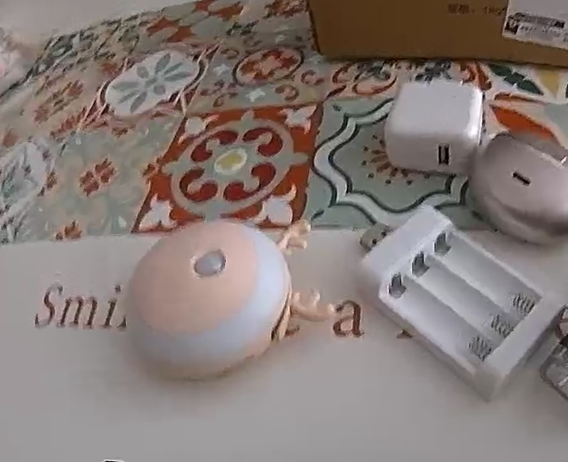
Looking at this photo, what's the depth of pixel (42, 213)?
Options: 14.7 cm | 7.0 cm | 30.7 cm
30.7 cm

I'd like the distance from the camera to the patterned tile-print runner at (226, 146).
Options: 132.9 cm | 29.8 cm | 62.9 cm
29.8 cm

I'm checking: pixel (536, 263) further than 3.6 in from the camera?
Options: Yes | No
Yes

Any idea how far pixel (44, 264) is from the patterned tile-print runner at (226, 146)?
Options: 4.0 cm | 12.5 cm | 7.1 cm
12.5 cm

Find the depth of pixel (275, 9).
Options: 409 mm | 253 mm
409 mm

